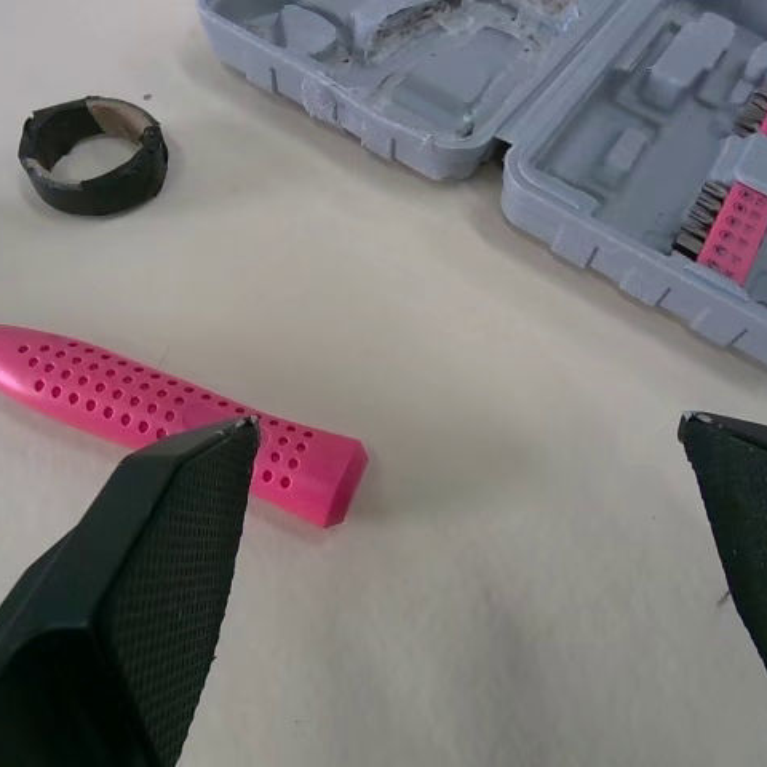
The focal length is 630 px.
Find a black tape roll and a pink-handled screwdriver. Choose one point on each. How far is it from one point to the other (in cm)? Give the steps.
Black tape roll: pixel (61, 127), depth ≈ 20.8 cm
Pink-handled screwdriver: pixel (114, 398), depth ≈ 15.7 cm
Gap across the image ≈ 9.9 cm
Depth gap = 20.8 − 15.7 = 5.1 cm
Distance = √(gap across the image² + depth gap²) = √(9.9² + 5.1²) = 11.1 cm
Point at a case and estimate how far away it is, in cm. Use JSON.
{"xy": [611, 103], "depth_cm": 24.3}
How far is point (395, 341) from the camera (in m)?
0.192
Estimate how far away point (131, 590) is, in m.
0.061
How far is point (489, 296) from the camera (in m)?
0.203
